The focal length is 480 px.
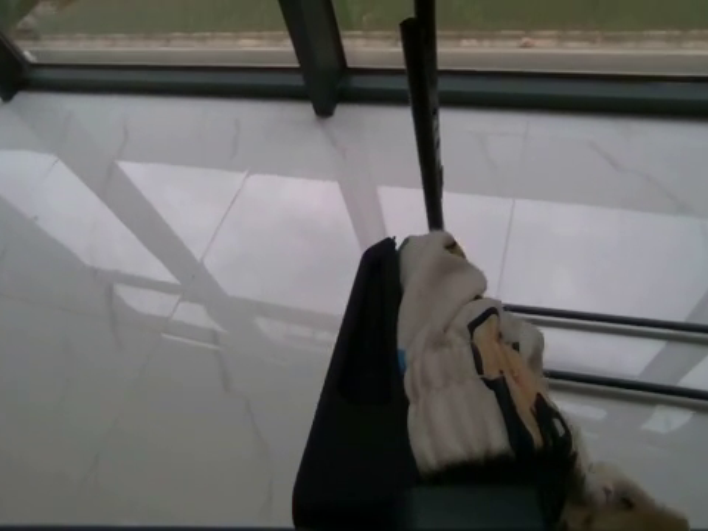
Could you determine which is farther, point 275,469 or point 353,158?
point 353,158

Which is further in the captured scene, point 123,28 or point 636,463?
point 123,28

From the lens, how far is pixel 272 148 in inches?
61.92

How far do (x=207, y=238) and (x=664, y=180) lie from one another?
4.101 feet

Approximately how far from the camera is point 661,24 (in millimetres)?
1169

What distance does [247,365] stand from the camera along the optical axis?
1143mm

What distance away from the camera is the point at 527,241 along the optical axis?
3.965 ft

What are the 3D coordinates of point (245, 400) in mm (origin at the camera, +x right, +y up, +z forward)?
(-250, -308, 1093)

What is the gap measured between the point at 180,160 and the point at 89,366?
0.750 meters

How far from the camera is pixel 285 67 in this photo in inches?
62.69

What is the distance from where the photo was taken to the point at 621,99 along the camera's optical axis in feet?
4.362

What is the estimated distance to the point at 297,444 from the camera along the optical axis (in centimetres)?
100.3

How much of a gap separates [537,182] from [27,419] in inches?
56.84

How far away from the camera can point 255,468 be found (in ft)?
3.293

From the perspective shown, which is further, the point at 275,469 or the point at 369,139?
the point at 369,139

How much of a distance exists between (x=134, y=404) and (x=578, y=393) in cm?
99.8

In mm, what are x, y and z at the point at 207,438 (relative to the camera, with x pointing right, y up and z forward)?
(-327, -384, 1059)

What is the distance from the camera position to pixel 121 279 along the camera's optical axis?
4.488 feet

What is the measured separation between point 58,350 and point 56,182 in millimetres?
733

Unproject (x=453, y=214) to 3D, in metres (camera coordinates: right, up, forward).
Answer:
(0.263, 0.136, 1.289)

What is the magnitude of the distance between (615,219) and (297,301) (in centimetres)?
82.6
